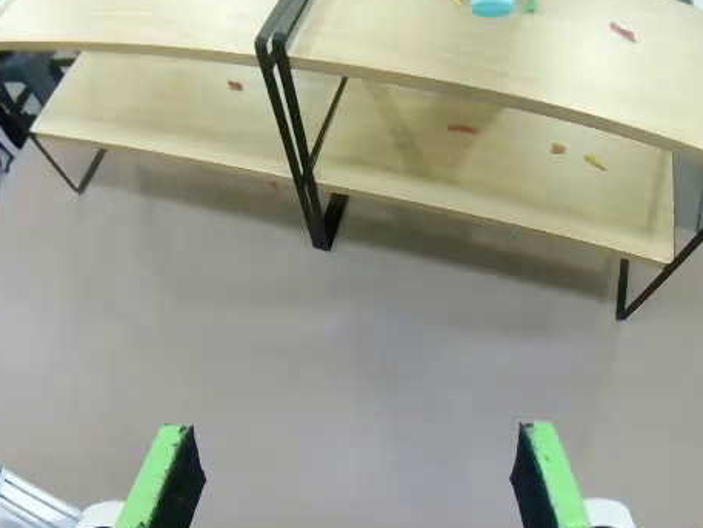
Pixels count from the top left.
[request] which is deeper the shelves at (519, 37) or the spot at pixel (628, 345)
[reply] The spot at pixel (628, 345).
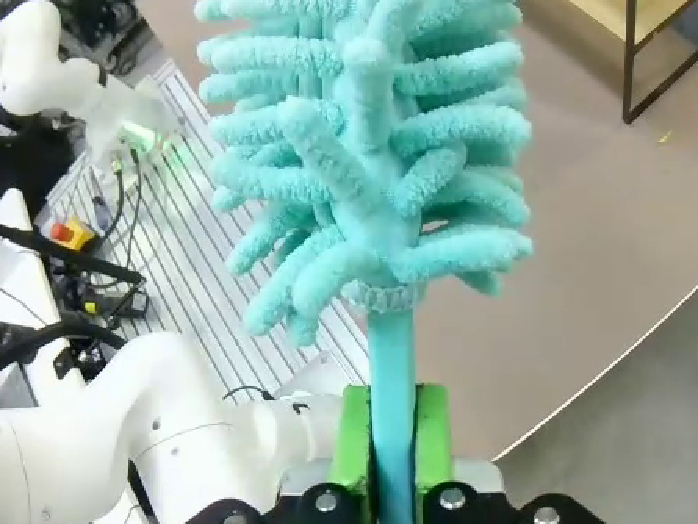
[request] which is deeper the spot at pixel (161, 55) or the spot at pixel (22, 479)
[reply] The spot at pixel (161, 55).
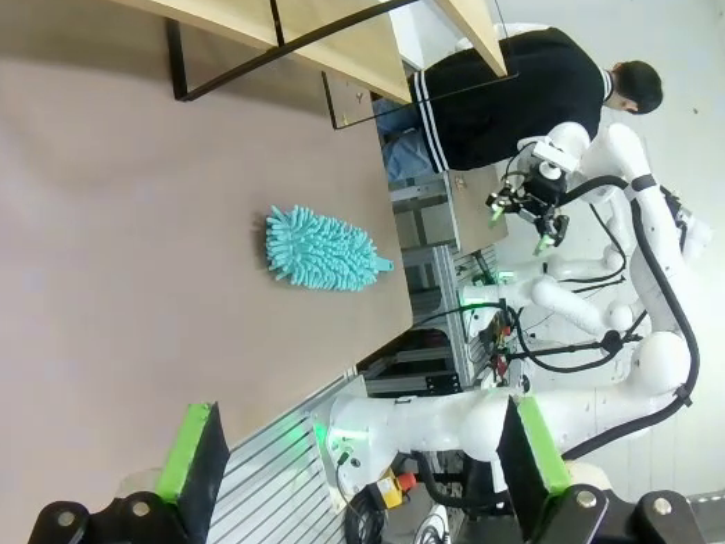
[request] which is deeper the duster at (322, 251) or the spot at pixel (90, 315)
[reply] The duster at (322, 251).
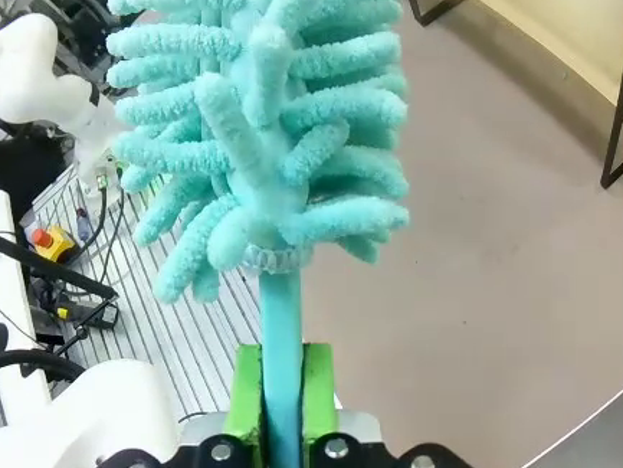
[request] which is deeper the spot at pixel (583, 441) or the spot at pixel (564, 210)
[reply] The spot at pixel (583, 441).
